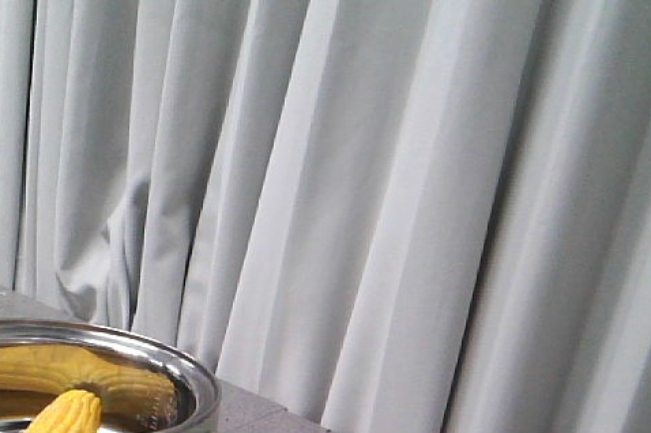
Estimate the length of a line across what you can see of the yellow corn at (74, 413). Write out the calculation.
True size ≈ 4.9 cm
Opposite edges: (37, 413), (101, 413)
Apparent size = 101 - 37 = 64 px
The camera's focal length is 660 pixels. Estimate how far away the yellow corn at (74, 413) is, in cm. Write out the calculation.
Depth = focal length * true size / apparent size = 660 * 4.9 / 64 = 50.5 cm
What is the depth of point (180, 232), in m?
0.965
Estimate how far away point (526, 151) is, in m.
0.705
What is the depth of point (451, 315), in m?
0.749
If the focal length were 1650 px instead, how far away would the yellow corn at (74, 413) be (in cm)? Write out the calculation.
Depth = focal length * true size / apparent size = 1650 * 4.9 / 64 = 126.3 cm
